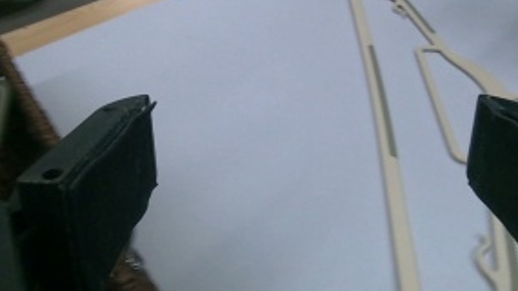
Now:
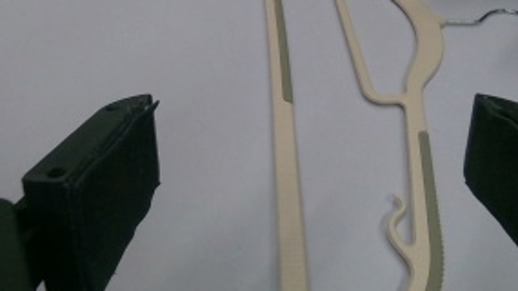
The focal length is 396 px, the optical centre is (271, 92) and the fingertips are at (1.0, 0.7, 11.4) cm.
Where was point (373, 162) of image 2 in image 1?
[462, 208]
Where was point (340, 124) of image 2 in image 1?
[435, 177]
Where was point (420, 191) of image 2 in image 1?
[501, 233]
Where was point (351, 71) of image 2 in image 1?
[440, 135]
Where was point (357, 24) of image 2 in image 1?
[442, 96]
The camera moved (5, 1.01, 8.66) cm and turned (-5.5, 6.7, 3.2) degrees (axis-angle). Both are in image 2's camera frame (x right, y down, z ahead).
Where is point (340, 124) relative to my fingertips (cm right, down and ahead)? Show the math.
Same point in image 1: (435, 177)
Lens distortion: small
Corrected for the turn = (435, 177) rotated by (5.5, -6.7, -3.2) degrees = (384, 128)
Shift in x = 384 - 340 = 44 px
Pixels from centre = 384 - 271 = 113 px
Depth = (focal length × move right - pixels from centre × move ahead) / shift = (396 × 5 - 113 × 8.66) / 44 = (1980 - 978.58) / 44 = 1001.42 / 44 = 22.8 cm
Right of the camera = (x - centre x) × depth / focal length = (340 - 271) × 22.8 / 396 = 4.0 cm
Down from the camera = (y - centre y) × depth / focal length = (124 - 92) × 22.8 / 396 = 1.8 cm
From the fingertips = (right, down, depth) - fingertips = (4.0, 1.8, 22.8) - (1.0, 0.7, 11.4) = (3.0, 1.1, 11.4) cm
Between the fingers? no
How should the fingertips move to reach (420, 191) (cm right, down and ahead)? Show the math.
Same point in image 1: (501, 233)
Lens distortion: small, but the point shifts too little to triangulate reliably
Depth ≈ 19.2 cm
Right of the camera = (x - centre x) × depth / focal length = (420 - 271) × 19.2 / 396 = 7.2 cm
Down from the camera = (y - centre y) × depth / focal length = (191 - 92) × 19.2 / 396 = 4.8 cm
From the fingertips = (right, down, depth) - fingertips = (7.2, 4.8, 19.2) - (1.0, 0.7, 11.4) = (6.2, 4.1, 7.8) cm
Between the fingers? no
